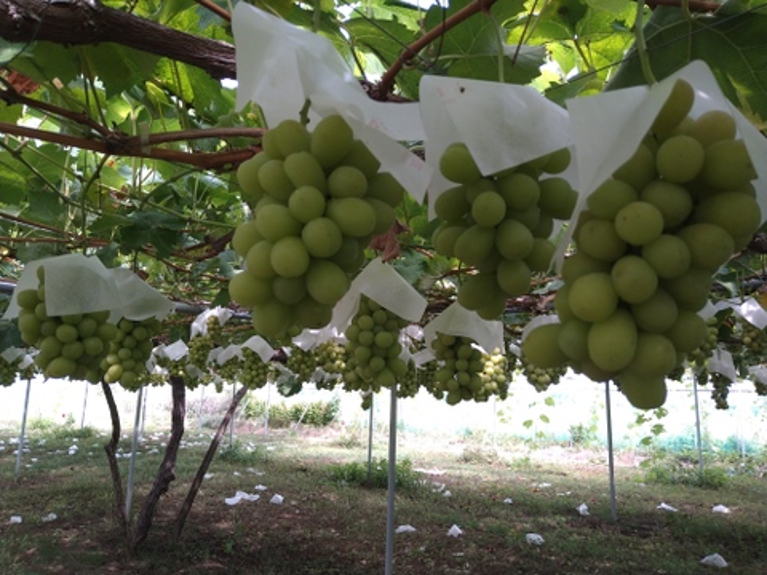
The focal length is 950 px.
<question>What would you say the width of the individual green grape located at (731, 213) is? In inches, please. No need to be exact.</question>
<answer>I'd put it at 1 in.</answer>
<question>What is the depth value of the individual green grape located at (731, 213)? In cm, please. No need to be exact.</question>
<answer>About 56 cm from the camera.</answer>
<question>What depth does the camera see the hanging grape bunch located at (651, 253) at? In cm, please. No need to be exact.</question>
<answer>Roughly 56 cm from the viewpoint.</answer>
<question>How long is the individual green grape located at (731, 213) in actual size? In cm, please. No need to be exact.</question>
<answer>Roughly 4 cm.</answer>
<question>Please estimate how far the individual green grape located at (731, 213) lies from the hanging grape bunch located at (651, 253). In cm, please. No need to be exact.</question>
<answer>Estimated: 5 cm.</answer>
